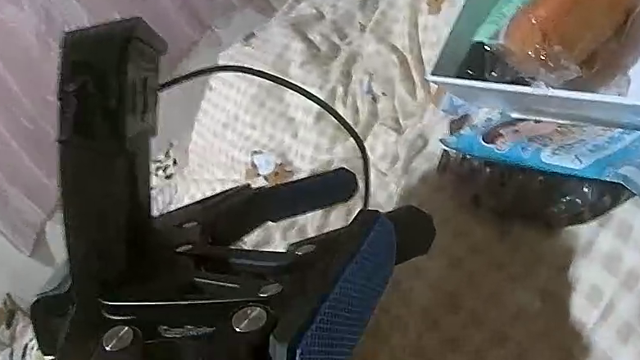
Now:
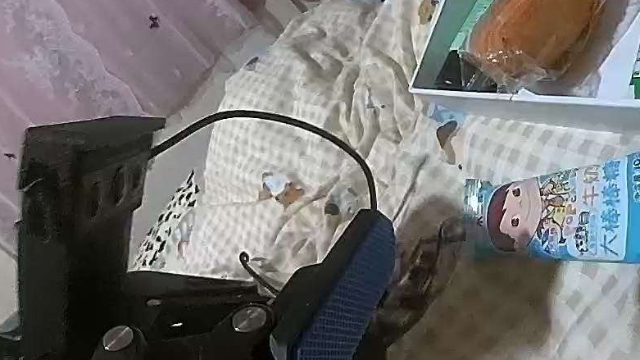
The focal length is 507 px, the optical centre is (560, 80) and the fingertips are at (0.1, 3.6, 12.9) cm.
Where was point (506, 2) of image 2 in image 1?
out of view
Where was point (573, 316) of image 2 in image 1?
[595, 312]
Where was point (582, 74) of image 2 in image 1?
[611, 75]
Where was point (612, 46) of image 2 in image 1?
out of view
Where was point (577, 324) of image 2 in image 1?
[601, 320]
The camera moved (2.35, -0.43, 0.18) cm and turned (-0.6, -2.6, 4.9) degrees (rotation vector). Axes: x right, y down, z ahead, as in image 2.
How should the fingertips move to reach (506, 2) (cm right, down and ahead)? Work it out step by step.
Same point in image 1: out of view, so can't triangulate
Depth ≈ 22.0 cm
Right of the camera = (x - centre x) * depth / focal length = (506 - 560) * 22.0 / 507 = -2.3 cm
Down from the camera = (y - centre y) * depth / focal length = (2 - 80) * 22.0 / 507 = -3.4 cm
From the fingertips = (right, down, depth) - fingertips = (-2.3, -3.4, 22.0) - (0.1, 3.6, 12.9) = (-2.4, -7.0, 9.1) cm
If I closed now, would that point be between the fingertips? no
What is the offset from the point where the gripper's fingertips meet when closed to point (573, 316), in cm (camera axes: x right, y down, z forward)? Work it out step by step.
Same point in image 1: (595, 312)
Lens distortion: significant, but it mostly cancels in the depth
Corrected for the turn = (595, 312) rotated by (0.6, 2.6, -4.9) degrees = (637, 302)
Parallax in x = 637 - 573 = 64 px
Pixels from centre = 637 - 560 = 77 px
Depth = (focal length * move right - pixels from centre * move ahead) / parallax = (507 * 2.35 - 77 * 0.18) / 64 = (1191.45 - 13.86) / 64 = 1177.59 / 64 = 18.4 cm
Right of the camera ≈ 0.5 cm
Down from the camera ≈ 9.3 cm
From the fingertips = (right, down, depth) - fingertips = (0.5, 9.3, 18.4) - (0.1, 3.6, 12.9) = (0.4, 5.7, 5.5) cm
If I closed now, would that point be between the fingertips? no
